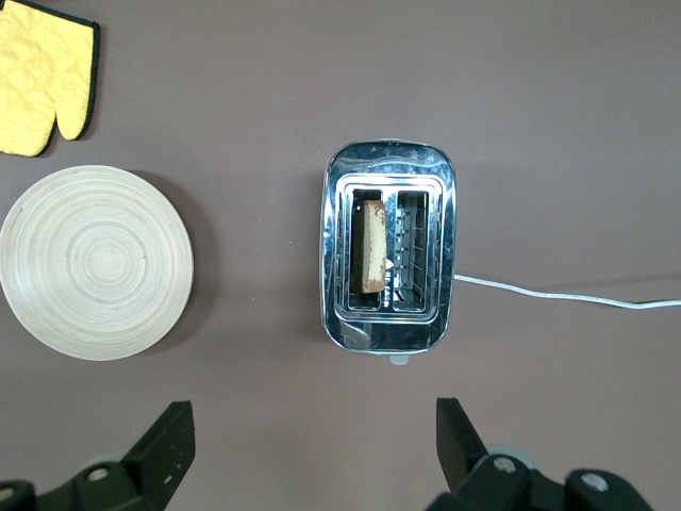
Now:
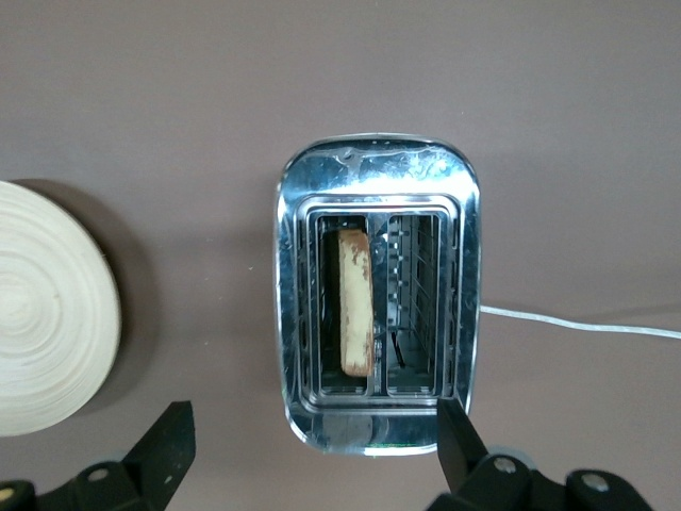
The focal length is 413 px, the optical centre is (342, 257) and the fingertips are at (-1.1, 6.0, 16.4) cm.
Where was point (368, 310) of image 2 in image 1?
[384, 244]
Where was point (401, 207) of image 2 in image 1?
[405, 185]
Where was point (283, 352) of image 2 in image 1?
[324, 278]
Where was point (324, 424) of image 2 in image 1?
[349, 329]
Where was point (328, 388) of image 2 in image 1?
[353, 306]
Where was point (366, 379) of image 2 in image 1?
[379, 298]
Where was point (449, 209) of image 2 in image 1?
[436, 187]
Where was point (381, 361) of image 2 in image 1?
[389, 286]
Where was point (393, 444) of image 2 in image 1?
[396, 346]
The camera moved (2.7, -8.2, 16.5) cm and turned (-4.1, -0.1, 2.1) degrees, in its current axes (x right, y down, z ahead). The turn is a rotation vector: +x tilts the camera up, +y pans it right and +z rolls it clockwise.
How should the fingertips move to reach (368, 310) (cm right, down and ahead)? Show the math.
Match in image 1: (384, 244)
Lens distortion: small
With the camera's turn undone = (384, 244) rotated by (4.1, 0.1, -2.1) degrees = (384, 213)
Shift in y = 213 - 310 = -97 px
Pixels from centre = 213 - 257 = -44 px
Depth = (focal length * move down - pixels from centre * move ahead) / shift = (413 * (-8.2) - (-44) * 16.5) / (-97) = (-3386.6 - (-726)) / (-97) = -2660.6 / (-97) = 27.4 cm
Right of the camera = (x - centre x) * depth / focal length = (368 - 342) * 27.4 / 413 = 1.7 cm
Down from the camera = (y - centre y) * depth / focal length = (310 - 257) * 27.4 / 413 = 3.5 cm
Offset = (right, down, depth) - fingertips = (1.7, 3.5, 27.4) - (-1.1, 6.0, 16.4) = (2.8, -2.5, 11.0) cm
If I closed now, would that point be between the fingertips? no
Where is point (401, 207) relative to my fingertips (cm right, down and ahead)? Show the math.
Match in image 1: (405, 185)
Lens distortion: small
With the camera's turn undone = (405, 185) rotated by (4.1, 0.1, -2.1) degrees = (403, 152)
Shift in y = 152 - 207 = -55 px
Pixels from centre = 152 - 257 = -105 px
Depth = (focal length * move down - pixels from centre * move ahead) / shift = (413 * (-8.2) - (-105) * 16.5) / (-55) = (-3386.6 - (-1732.5)) / (-55) = -1654.1 / (-55) = 30.1 cm
Right of the camera = (x - centre x) * depth / focal length = (401 - 342) * 30.1 / 413 = 4.3 cm
Down from the camera = (y - centre y) * depth / focal length = (207 - 257) * 30.1 / 413 = -3.6 cm
Offset = (right, down, depth) - fingertips = (4.3, -3.6, 30.1) - (-1.1, 6.0, 16.4) = (5.4, -9.6, 13.7) cm
If I closed now, would that point be between the fingertips? no
